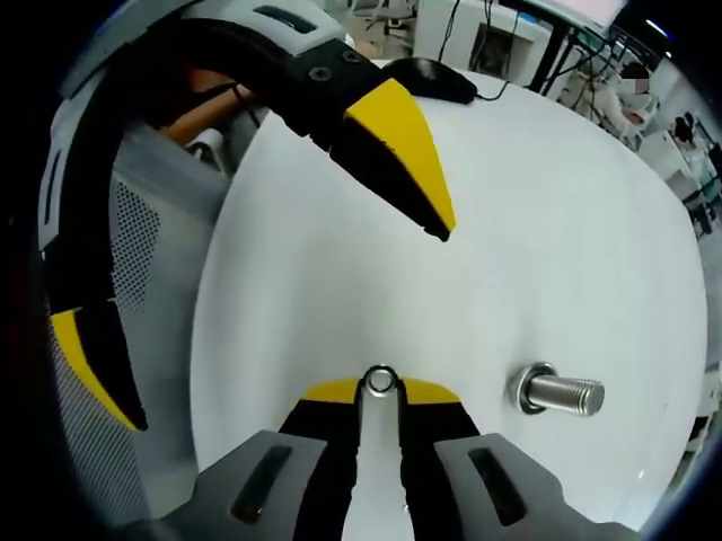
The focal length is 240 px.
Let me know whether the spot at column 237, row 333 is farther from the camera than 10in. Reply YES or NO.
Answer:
NO
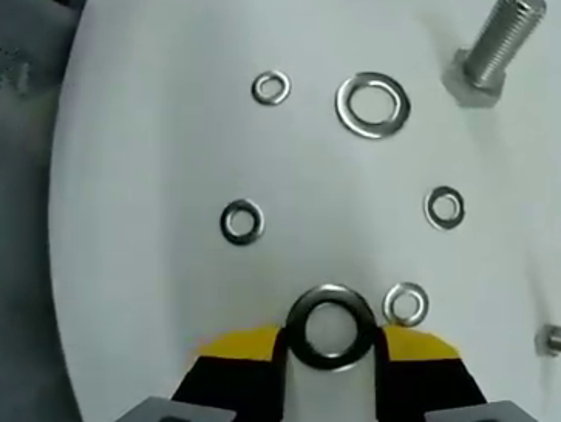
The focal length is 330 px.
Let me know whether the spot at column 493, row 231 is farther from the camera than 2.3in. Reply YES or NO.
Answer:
YES
